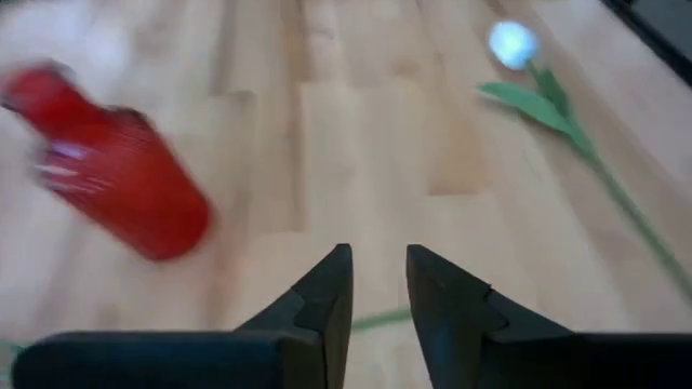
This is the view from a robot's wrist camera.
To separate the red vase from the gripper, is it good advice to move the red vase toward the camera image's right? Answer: no
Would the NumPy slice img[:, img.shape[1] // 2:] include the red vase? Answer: no
